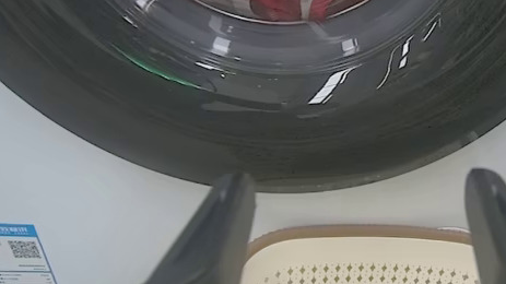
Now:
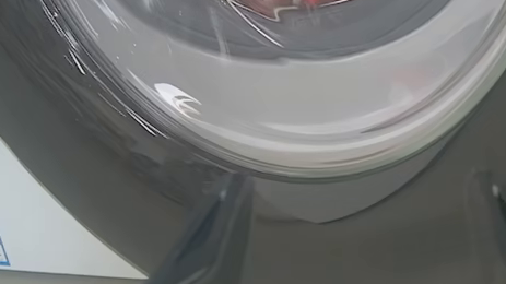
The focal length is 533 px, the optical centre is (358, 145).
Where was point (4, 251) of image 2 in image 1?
[55, 279]
